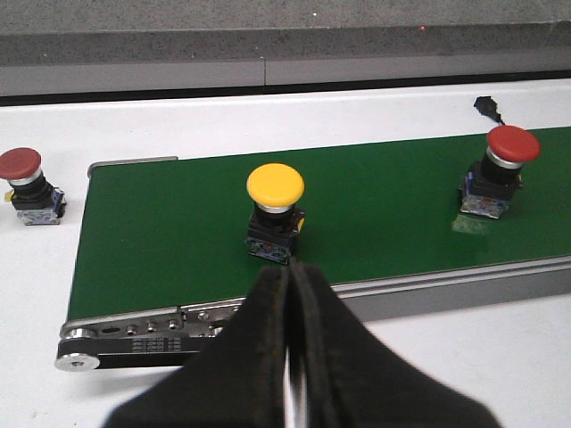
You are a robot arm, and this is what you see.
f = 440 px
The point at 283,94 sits 23.3 inches from the camera.
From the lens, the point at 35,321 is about 14.5 inches away.
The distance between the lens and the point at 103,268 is 12.9 inches.
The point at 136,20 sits 20.0 inches from the camera.
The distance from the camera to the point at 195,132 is 21.0 inches.
